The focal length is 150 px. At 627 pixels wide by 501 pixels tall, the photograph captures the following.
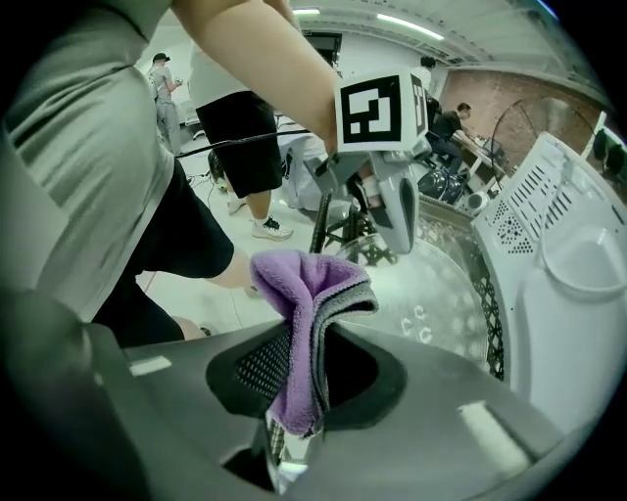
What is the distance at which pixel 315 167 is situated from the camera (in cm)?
18.9

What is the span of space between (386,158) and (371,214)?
0.208ft

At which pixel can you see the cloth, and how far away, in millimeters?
(304, 285), 102 millimeters

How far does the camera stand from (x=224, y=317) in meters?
0.689

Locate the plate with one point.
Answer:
(431, 293)

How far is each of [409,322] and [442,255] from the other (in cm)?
12.1

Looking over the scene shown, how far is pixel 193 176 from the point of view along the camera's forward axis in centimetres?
143.5

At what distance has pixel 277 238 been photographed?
98.6cm

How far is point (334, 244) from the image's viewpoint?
0.676 feet

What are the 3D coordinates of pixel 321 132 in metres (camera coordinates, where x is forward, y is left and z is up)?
(0.146, -0.011, 0.133)

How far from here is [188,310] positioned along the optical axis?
27.06 inches

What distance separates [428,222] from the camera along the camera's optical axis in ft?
0.831

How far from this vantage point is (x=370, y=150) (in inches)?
3.92

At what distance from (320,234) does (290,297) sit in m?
0.115

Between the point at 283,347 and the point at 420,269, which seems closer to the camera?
the point at 283,347

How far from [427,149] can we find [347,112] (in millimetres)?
88

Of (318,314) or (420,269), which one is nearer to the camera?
(318,314)

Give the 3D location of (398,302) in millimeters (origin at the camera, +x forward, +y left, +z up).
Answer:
(164, -108, -71)
